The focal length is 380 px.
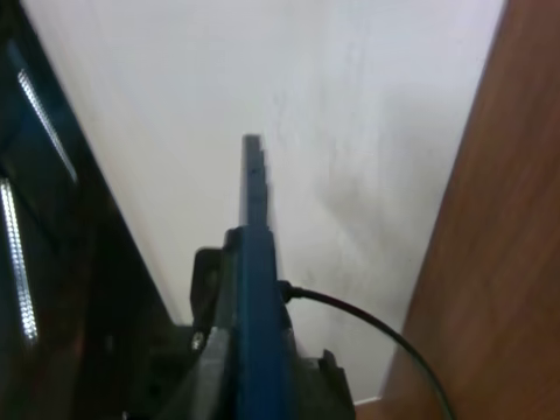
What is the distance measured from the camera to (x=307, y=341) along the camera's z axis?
2.157ft

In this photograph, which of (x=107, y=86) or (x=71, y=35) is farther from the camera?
(x=107, y=86)

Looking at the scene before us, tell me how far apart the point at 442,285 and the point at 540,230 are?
20.3cm

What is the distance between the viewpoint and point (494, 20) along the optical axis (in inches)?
13.60

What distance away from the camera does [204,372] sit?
0.222 feet

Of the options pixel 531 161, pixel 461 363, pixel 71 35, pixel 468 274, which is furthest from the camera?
pixel 461 363

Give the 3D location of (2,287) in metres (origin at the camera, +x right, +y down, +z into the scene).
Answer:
(-1.470, 0.412, 1.910)

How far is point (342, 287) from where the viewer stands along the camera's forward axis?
0.57 m

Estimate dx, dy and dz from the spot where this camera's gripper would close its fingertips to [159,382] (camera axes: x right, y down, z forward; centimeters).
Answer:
(-5.5, 5.2, 9.3)

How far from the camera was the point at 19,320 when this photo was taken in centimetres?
198.6

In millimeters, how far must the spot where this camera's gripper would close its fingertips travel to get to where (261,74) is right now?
280

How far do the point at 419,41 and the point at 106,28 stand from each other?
10.37 inches

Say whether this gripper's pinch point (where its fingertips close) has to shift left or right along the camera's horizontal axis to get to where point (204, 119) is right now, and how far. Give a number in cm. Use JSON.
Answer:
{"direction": "left", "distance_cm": 6.4}

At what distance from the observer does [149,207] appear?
0.40m

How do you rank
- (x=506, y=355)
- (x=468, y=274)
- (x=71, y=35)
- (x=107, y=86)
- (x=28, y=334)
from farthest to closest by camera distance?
(x=28, y=334) → (x=468, y=274) → (x=506, y=355) → (x=107, y=86) → (x=71, y=35)

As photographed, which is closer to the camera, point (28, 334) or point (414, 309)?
point (414, 309)

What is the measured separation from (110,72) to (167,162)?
0.10m

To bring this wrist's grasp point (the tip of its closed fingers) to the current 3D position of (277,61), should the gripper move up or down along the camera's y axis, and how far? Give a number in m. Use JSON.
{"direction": "up", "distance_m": 0.162}

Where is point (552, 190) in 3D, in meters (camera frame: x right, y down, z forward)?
(0.227, -0.016, 0.327)

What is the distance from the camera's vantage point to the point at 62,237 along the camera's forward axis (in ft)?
6.72

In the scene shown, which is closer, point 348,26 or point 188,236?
point 348,26

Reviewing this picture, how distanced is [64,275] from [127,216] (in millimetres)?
2028

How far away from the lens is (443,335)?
0.56m

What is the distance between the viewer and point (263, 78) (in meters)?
0.33

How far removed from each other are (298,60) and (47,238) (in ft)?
7.15

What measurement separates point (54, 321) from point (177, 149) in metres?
2.15

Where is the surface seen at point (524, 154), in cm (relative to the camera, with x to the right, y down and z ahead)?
(21.8, -5.0, 34.9)
